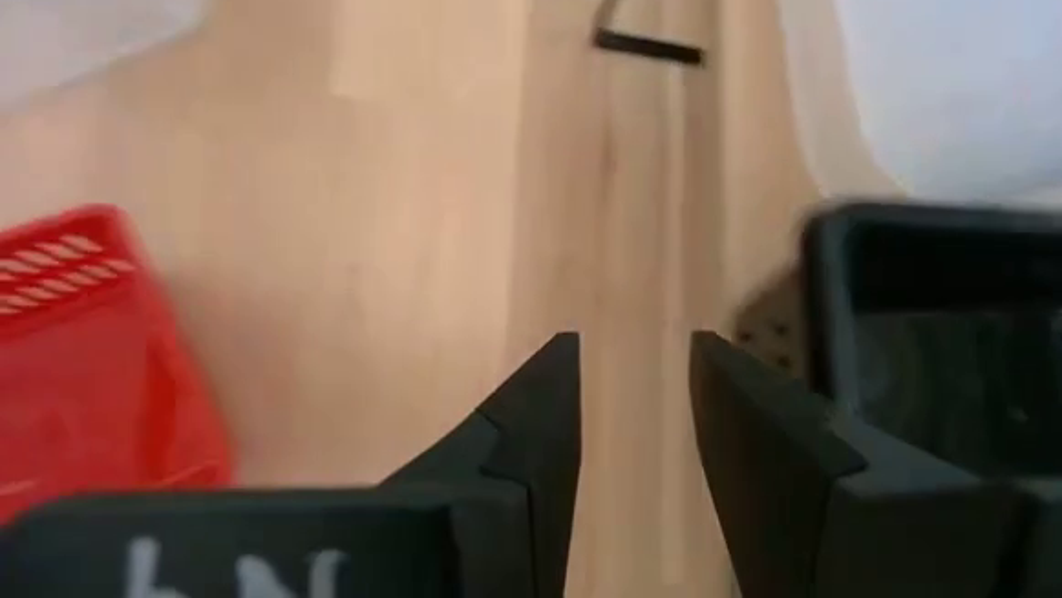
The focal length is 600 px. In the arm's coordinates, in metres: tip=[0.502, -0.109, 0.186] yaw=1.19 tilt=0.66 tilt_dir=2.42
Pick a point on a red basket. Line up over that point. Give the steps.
Red basket: at (112, 425)
Where the gripper would land: (504, 405)
Gap right in the image ~ -0.162 m
Gap up in the image ~ -0.011 m
Image right, in the arm's axes = (cos(yaw), sin(yaw)) = (cos(1.19), sin(1.19)) = (0.372, 0.928)
Image up, in the arm's axes = (-sin(yaw), cos(yaw)) = (-0.928, 0.372)
Move = gap right * image right + gap up * image up = -0.162 * (0.372, 0.928) + (-0.011) * (-0.928, 0.372) = (-0.050, -0.154) m
New position = tip + move = (0.502, -0.109) + (-0.050, -0.154) = (0.452, -0.263) m
Length of the move = sqrt((-0.050)**2 + (-0.154)**2) = 0.162 m
Lined up before the move (within 0.02 m)? 0.162 >= 0.02, so no
